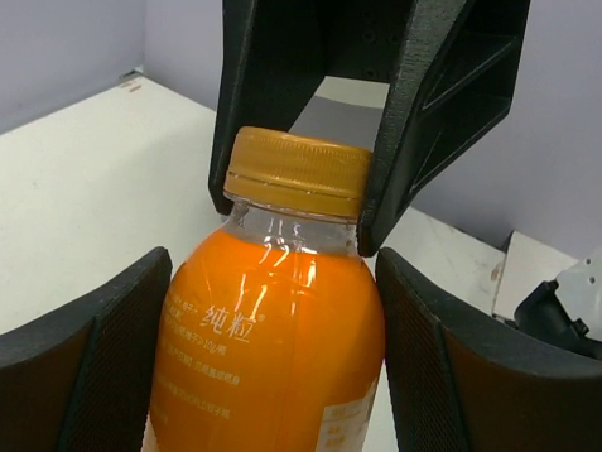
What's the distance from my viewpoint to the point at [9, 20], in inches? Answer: 25.5 in.
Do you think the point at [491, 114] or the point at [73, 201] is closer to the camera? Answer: The point at [491, 114].
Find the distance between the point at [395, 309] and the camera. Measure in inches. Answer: 4.8 in.
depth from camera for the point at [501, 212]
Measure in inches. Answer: 30.1 in.
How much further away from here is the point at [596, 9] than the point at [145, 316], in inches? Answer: 17.9 in.
